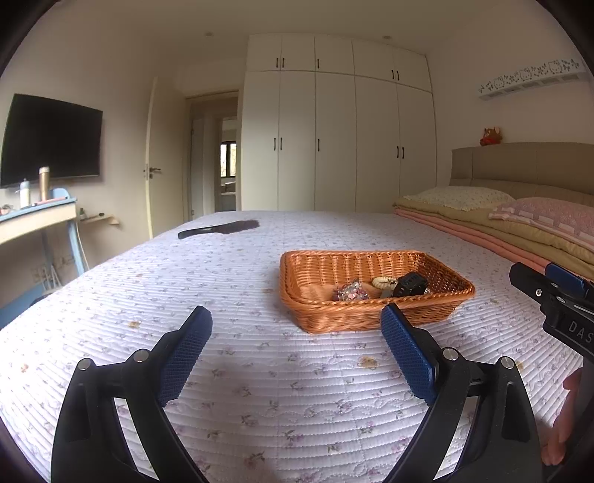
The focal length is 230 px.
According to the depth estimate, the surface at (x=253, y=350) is 24 centimeters from the camera.
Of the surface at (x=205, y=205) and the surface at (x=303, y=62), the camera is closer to the surface at (x=303, y=62).
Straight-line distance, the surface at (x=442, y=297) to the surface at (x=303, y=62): 246 centimeters.
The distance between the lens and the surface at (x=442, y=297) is 24 centimeters.
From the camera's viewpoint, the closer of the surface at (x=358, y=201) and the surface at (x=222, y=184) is the surface at (x=358, y=201).
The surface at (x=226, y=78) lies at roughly 217 centimeters from the camera.
